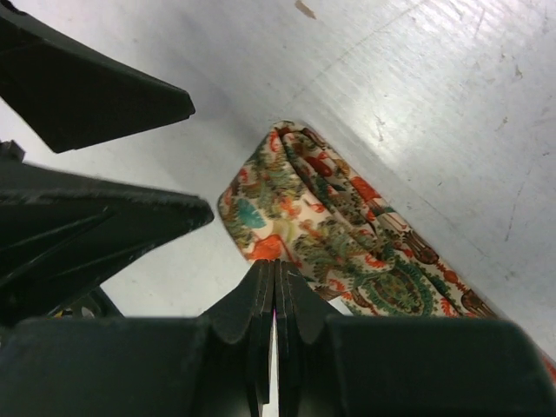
From where the camera stands, is the surface at [205, 67] or the surface at [311, 39] closer? Format: JSON
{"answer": "surface at [311, 39]"}

Determine whether the surface at [175, 135] is positioned at a distance of less than 50 cm from the camera. Format: JSON
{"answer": true}

which one closer to camera, the surface at [49, 151] or the surface at [451, 206]? Format: JSON
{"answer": "surface at [451, 206]"}

depth of the surface at [354, 109]
(in cm) Format: JSON
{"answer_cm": 15.6}

Is the surface at [70, 119] at less than 9 cm from the camera? Format: JSON
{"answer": false}

The surface at [311, 39] and the surface at [49, 151]: distance? (in cm) Format: JSON
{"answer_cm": 30.2}

